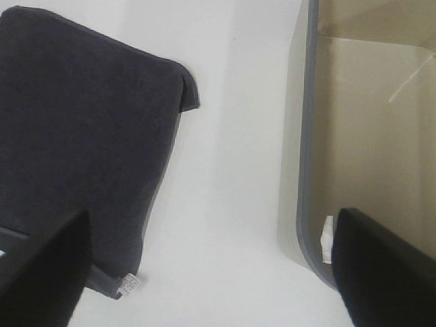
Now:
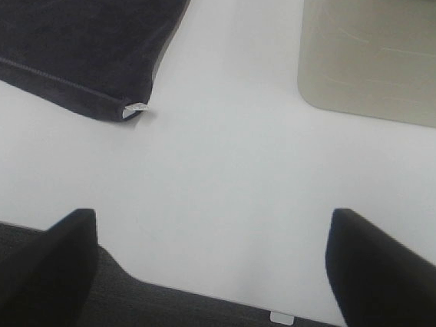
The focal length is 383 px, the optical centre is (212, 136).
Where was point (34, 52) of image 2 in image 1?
[30, 219]
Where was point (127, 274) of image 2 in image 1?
out of view
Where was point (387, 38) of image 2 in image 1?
hidden
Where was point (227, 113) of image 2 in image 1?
[211, 274]
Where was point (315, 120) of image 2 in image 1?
[293, 278]
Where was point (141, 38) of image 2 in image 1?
[129, 195]
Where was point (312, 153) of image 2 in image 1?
[289, 315]
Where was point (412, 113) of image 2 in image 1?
hidden
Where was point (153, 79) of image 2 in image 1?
[143, 241]
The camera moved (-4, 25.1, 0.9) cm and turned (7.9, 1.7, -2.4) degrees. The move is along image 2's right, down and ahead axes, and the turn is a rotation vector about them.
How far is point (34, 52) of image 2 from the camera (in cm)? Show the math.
In image 1: (30, 219)
Lens distortion: small
With the camera's turn undone = (30, 219) rotated by (-7.9, -1.7, 2.4) degrees = (4, 270)
Disparity in y = 270 − 52 = 218 px
Pixels from centre = 270 − 136 = 134 px
Depth = (focal length × move down − pixels from centre × move ahead) / disparity = (383 × 25.1 − 134 × 0.9) / 218 = (9613.3 − 120.6) / 218 = 9492.7 / 218 = 43.5 cm
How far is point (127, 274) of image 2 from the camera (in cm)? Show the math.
In image 1: out of view, so can't triangulate
Depth ≈ 34.7 cm
